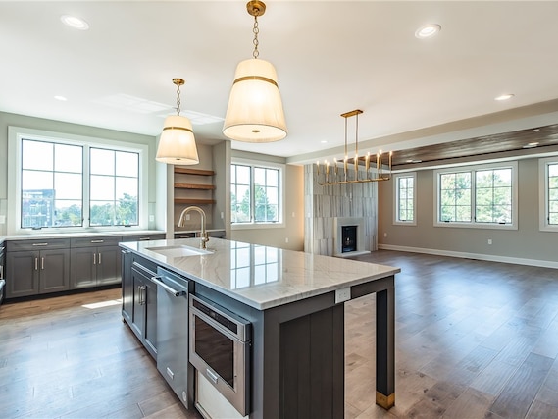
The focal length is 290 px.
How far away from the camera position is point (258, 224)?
7051 millimetres

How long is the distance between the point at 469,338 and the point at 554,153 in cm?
547

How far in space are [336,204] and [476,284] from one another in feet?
12.6

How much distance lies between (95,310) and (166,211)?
195 centimetres

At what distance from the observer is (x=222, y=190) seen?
5803 millimetres

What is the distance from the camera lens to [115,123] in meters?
4.72

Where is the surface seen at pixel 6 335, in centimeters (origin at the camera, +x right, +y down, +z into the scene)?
(-271, 125, 295)

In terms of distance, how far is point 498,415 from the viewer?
1818 millimetres

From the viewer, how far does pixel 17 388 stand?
6.91 feet

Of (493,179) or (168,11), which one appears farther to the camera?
(493,179)

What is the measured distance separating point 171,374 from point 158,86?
9.49ft

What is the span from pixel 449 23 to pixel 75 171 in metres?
5.40

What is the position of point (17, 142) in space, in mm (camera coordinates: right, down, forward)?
(-3822, -973, 4334)

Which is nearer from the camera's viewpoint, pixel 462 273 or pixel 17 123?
pixel 17 123

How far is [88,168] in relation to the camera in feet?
16.3

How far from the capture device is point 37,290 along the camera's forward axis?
4071 millimetres

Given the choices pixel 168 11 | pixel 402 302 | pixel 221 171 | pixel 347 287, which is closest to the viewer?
pixel 347 287

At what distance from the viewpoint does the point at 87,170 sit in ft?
16.3

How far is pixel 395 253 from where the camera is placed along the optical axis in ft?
27.6

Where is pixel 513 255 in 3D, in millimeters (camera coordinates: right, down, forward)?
(5577, 1098, 6955)

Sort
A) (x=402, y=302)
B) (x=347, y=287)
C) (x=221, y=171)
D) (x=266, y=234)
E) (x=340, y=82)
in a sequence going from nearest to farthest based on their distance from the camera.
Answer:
(x=347, y=287) → (x=340, y=82) → (x=402, y=302) → (x=221, y=171) → (x=266, y=234)

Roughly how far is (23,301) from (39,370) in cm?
238
